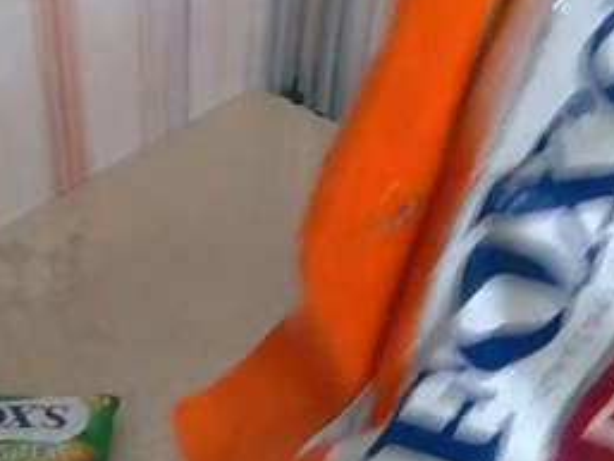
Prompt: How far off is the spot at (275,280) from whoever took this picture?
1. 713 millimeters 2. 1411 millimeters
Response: 1.

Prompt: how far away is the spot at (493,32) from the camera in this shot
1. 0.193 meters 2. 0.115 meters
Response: 2.

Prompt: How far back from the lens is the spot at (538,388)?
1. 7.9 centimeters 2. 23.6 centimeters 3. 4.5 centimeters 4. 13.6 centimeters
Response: 4.

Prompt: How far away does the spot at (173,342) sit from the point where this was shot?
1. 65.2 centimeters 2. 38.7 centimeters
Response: 1.

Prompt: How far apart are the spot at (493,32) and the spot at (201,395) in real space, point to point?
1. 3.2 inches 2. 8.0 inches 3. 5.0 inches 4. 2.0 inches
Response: 1.

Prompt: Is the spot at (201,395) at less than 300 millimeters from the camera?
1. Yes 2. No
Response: 1.

